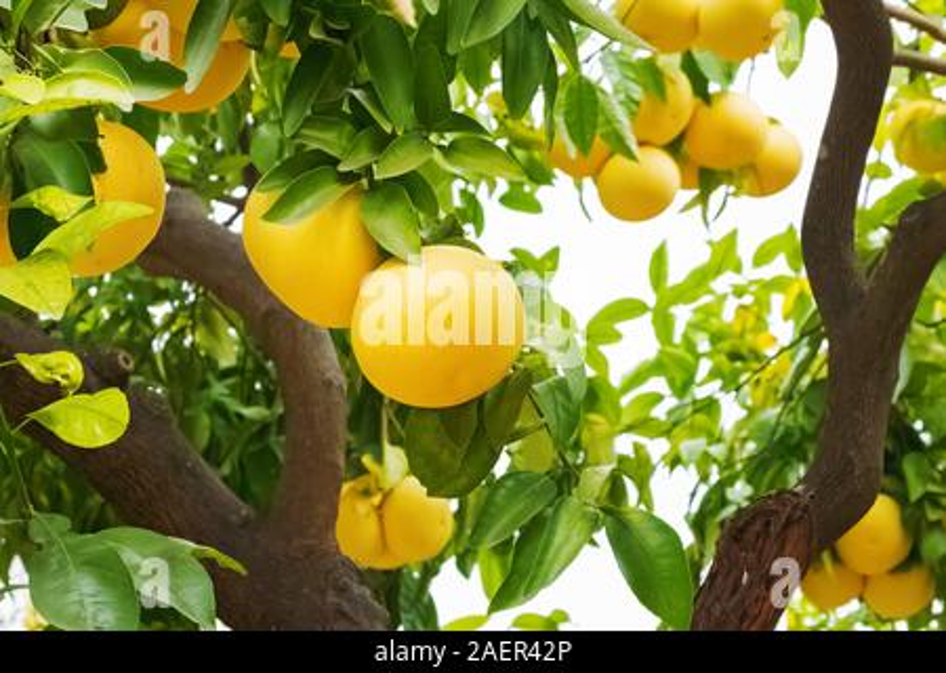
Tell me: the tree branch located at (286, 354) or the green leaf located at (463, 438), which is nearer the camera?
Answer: the green leaf
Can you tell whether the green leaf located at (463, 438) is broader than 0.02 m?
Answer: yes
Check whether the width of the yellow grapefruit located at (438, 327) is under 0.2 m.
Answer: yes
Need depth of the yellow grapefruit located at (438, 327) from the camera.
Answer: roughly 1.75 m
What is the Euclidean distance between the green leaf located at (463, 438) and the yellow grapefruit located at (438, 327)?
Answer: roughly 0.19 m
